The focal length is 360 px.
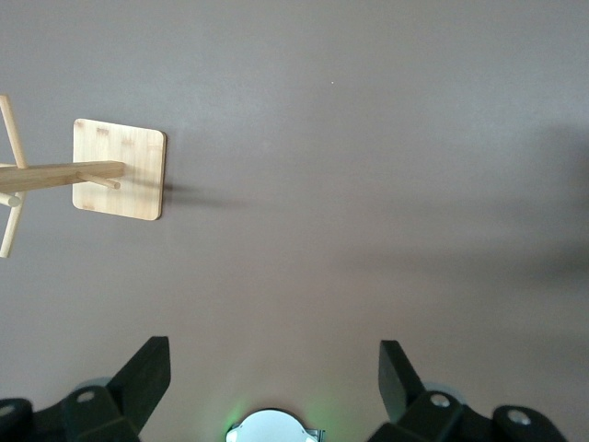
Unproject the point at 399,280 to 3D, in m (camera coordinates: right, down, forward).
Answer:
(0.186, 0.101, 0.648)

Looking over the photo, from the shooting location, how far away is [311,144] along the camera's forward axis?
60.9 centimetres

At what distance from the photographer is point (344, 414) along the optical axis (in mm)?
706

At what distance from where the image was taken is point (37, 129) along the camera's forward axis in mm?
626

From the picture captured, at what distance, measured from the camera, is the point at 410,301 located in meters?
0.655

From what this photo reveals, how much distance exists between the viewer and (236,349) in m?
0.691

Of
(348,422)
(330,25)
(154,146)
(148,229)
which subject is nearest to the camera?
(330,25)

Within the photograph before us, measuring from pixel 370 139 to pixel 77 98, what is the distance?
1.671ft

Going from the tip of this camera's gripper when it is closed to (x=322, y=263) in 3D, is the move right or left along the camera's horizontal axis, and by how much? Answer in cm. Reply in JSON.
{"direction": "right", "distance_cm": 5.6}

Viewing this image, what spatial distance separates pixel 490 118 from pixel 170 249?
60.0 cm

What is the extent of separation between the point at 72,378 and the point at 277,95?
69.2 centimetres

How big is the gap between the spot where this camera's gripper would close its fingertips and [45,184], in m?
0.421

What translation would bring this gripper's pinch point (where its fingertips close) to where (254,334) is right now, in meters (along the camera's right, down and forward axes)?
(-0.072, 0.148, 0.519)

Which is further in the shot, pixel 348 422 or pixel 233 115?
pixel 348 422

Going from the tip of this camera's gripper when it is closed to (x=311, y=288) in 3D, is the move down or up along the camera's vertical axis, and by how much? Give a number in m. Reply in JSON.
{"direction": "down", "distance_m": 0.055}

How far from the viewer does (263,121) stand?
23.80 inches

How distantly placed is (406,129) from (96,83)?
21.01 inches

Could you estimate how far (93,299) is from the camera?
0.686 m

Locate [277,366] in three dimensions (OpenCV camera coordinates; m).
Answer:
(-0.039, 0.277, 0.694)

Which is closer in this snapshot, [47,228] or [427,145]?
[427,145]

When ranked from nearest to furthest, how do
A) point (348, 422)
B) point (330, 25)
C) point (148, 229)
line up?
1. point (330, 25)
2. point (148, 229)
3. point (348, 422)

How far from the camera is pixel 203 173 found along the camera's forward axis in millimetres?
627

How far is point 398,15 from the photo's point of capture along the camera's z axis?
0.563m

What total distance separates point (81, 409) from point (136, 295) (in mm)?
633

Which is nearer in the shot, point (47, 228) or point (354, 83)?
point (354, 83)

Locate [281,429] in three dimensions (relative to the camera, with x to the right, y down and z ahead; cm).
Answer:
(-3.1, 39.6, 68.5)

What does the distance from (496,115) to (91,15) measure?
0.690 m
